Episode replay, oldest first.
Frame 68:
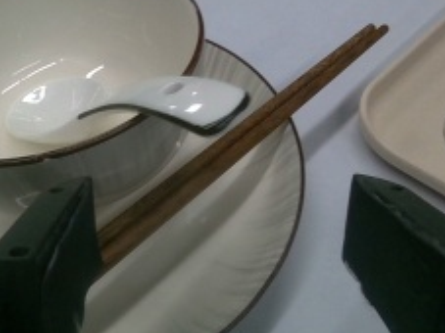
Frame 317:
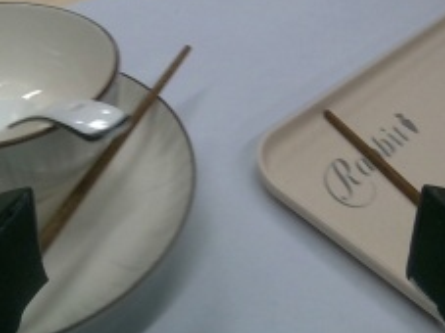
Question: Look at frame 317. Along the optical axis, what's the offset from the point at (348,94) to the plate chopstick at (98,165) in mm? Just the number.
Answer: -120

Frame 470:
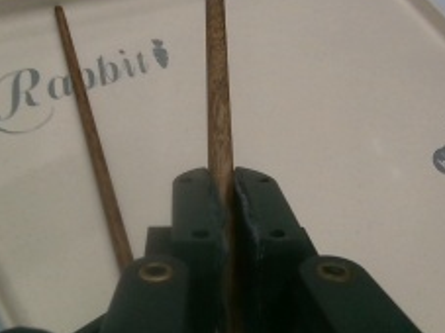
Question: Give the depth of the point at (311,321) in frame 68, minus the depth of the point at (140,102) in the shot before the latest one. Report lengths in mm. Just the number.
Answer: -80

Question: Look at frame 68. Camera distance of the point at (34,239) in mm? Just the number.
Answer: 70

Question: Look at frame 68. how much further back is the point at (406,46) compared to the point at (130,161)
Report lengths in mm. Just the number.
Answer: 131

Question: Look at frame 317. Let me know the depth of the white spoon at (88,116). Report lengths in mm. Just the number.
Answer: 138

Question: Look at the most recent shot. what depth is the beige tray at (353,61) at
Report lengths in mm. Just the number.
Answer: 295

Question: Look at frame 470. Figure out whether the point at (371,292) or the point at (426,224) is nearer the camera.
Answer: point at (371,292)

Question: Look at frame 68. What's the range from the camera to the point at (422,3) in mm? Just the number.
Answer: 288

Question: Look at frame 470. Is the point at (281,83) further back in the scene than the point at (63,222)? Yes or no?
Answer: yes

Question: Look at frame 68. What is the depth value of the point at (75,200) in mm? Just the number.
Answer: 87

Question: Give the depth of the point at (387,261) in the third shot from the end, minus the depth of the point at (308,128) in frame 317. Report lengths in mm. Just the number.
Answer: -195

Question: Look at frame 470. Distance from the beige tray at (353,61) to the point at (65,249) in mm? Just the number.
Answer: 226

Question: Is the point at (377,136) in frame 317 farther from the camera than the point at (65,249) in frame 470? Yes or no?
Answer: yes

